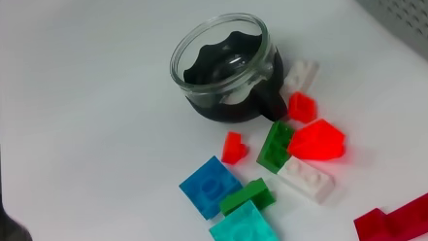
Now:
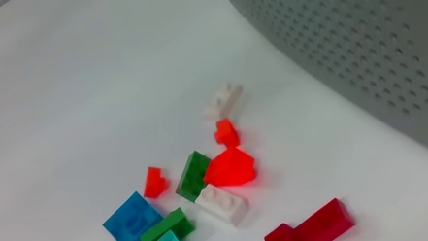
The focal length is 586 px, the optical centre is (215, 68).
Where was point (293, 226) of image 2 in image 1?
[386, 212]
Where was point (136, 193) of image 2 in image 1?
[214, 158]
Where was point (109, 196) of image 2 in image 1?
[184, 156]
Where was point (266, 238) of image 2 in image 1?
[356, 221]
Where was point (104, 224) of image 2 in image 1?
[180, 186]
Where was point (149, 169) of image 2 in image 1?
[229, 134]
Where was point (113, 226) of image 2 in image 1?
[189, 189]
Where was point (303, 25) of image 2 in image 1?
out of view
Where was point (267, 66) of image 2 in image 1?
[359, 36]
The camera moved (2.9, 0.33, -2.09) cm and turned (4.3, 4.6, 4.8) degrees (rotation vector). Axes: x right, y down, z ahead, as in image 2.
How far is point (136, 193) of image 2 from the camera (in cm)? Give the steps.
Match in image 1: (214, 158)
Lens distortion: small
Corrected for the turn = (214, 158) rotated by (-4.3, -4.6, -4.8) degrees = (176, 206)
Parallax in x = 176 - 136 = 40 px
Pixels from centre = 176 - 215 = -39 px
Depth = (focal length * move right - pixels from centre * move ahead) / parallax = (586 * 2.9 - (-39) * (-2.09)) / 40 = (1699.4 - 81.51) / 40 = 1617.89 / 40 = 40.4 cm
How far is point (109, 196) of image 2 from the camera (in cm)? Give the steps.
Match in image 1: (184, 156)
Lens distortion: small
Corrected for the turn = (184, 156) rotated by (-4.3, -4.6, -4.8) degrees = (145, 207)
Parallax in x = 145 - 109 = 36 px
Pixels from centre = 145 - 215 = -70 px
Depth = (focal length * move right - pixels from centre * move ahead) / parallax = (586 * 2.9 - (-70) * (-2.09)) / 36 = (1699.4 - 146.3) / 36 = 1553.1 / 36 = 43.1 cm
